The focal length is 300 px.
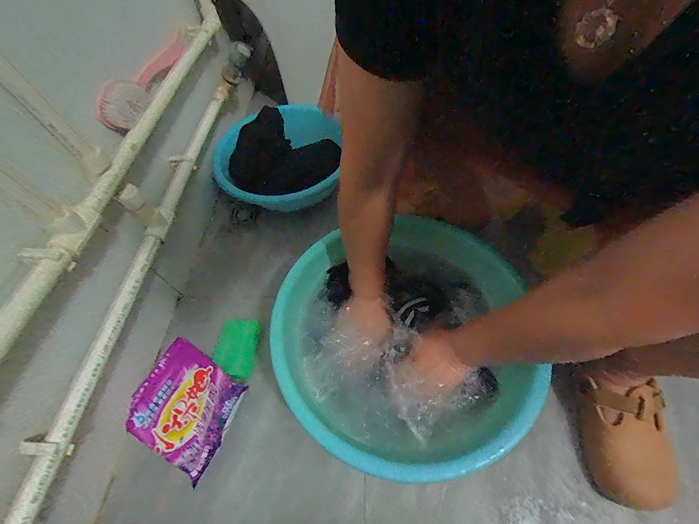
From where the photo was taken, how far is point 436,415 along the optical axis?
0.416 meters

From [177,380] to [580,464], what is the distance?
66.0 cm

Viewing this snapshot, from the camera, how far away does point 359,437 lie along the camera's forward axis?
40.1 centimetres

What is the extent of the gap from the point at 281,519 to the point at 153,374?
32.7cm

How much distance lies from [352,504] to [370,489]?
0.110ft

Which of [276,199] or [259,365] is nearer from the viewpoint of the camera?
[259,365]

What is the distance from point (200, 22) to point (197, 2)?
0.037 metres

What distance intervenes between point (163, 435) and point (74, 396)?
162 millimetres

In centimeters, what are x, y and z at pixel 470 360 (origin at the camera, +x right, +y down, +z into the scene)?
(17.6, 14.2, 43.8)

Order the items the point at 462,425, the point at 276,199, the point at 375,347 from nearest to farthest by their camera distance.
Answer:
the point at 462,425, the point at 375,347, the point at 276,199

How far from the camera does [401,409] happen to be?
423 millimetres

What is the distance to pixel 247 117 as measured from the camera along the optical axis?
79.3 centimetres

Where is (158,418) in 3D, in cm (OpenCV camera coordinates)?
(-32.0, 26.2, 50.7)

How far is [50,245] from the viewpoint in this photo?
0.353m

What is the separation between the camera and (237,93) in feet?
2.655

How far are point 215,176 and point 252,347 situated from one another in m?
0.389

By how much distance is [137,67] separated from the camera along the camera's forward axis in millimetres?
493

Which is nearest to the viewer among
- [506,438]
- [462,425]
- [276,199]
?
[506,438]

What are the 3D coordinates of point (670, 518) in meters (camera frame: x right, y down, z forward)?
(0.443, 0.354, 0.417)

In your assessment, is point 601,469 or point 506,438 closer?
point 506,438

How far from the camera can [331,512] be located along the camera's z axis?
1.473ft

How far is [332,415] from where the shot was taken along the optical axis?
0.414 m
